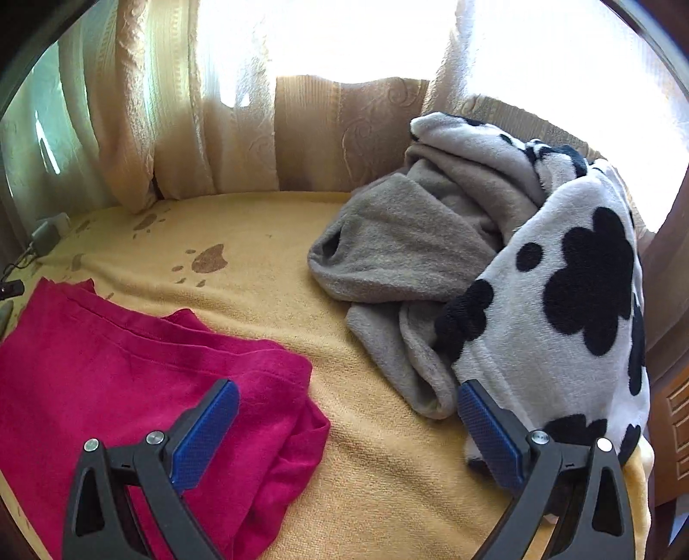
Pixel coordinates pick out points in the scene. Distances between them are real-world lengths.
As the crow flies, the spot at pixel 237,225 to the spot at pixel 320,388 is 21.4 cm.
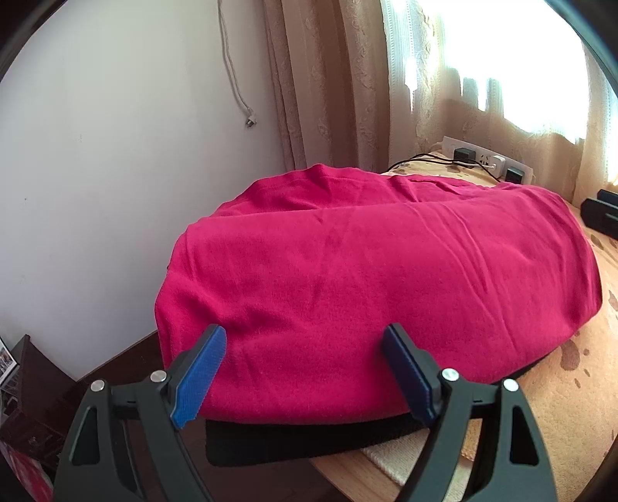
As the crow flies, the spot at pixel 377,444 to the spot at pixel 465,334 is 7.8 cm.
